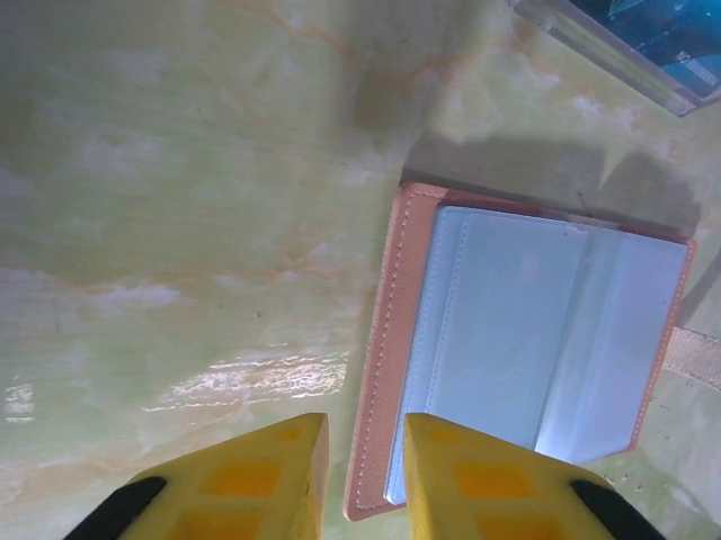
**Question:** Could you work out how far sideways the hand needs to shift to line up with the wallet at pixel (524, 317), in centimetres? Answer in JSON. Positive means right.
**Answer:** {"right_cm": 5.2}

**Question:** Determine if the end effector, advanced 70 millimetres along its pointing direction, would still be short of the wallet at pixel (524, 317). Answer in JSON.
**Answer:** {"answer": false}

